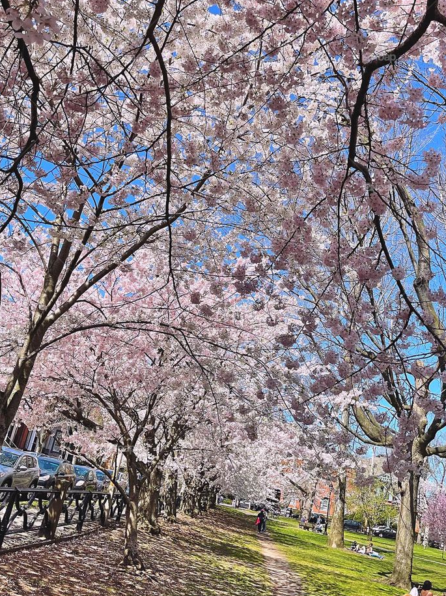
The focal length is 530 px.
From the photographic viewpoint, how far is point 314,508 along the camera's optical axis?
244 ft

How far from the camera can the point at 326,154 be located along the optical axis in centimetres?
396

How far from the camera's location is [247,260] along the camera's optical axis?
7.53 m

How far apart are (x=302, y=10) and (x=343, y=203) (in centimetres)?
184

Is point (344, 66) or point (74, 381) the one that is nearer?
point (344, 66)

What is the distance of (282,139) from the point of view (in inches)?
216

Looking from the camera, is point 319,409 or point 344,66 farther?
point 319,409

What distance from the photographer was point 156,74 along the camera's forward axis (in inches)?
181

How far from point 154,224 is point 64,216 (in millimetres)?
1298

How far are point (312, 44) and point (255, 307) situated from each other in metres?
3.34

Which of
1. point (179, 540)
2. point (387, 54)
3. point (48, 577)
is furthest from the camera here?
point (179, 540)

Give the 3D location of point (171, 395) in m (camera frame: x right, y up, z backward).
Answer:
(-0.99, -1.88, -10.27)

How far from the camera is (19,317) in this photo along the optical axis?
11277mm

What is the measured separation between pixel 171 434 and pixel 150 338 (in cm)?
577

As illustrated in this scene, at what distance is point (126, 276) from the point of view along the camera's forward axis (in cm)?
1069

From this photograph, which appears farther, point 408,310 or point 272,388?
point 272,388

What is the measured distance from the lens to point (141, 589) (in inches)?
315

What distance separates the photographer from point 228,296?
1014 centimetres

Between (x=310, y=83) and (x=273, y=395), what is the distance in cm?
481

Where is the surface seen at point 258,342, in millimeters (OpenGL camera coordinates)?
(697, -845, -10193)

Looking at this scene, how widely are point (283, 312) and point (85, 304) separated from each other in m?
3.91

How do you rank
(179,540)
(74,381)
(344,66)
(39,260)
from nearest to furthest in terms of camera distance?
(344,66)
(74,381)
(39,260)
(179,540)

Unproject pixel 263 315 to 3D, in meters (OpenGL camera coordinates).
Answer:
(0.84, -0.37, -10.92)
